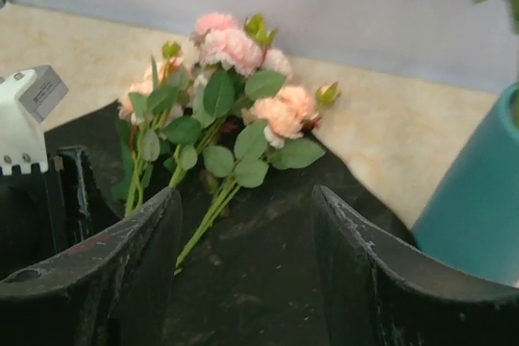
Query: The vase at [515, 187], left or right of the fingertips, and how much? Roughly is fine.
Result: Right by 166 millimetres
Query: Would the hand remain short of the vase at [515, 187] following a 40 millimetres forward move along its axis? Write 1 for yes and 0 for no.
Result: 1
